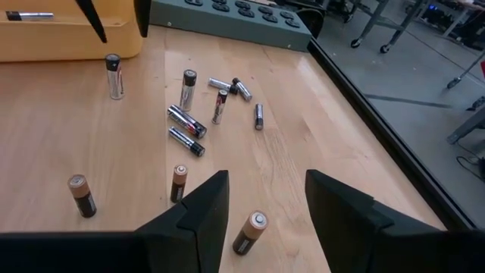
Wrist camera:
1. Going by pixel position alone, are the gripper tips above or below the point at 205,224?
above
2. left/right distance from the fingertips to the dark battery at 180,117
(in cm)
left: 7.9
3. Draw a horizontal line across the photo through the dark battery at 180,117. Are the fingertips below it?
yes
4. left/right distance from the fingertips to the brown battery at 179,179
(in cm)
left: 5.9
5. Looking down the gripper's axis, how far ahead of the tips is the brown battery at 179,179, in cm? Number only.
6.7
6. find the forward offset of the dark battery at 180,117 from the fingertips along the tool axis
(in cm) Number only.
16.4
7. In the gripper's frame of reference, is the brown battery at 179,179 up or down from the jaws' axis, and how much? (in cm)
down: 3.9
